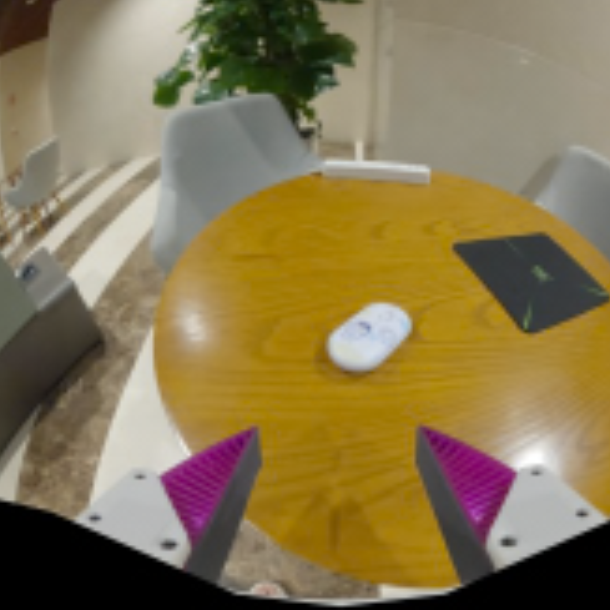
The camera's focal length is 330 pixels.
Input: Estimate the camera's range to pixel x=237, y=252.
Output: 48.8 cm
Input: distance camera pixel x=87, y=316
Output: 125.9 cm
Input: Find the depth of pixel x=260, y=574.
Output: 72.0 cm
Input: In the actual world, pixel x=260, y=574 is how far from pixel x=87, y=316?
Output: 125.4 cm
Input: Report the depth value at pixel x=581, y=387.
Output: 26.8 cm
Input: Which is more close to camera, pixel x=248, y=80 or pixel x=203, y=121?
Output: pixel x=203, y=121
Input: Estimate how far from the lens pixel x=510, y=424 is.
Output: 25.6 cm
Input: Report the point-to-point distance between pixel x=510, y=424 and pixel x=581, y=387.
Output: 12.4 cm
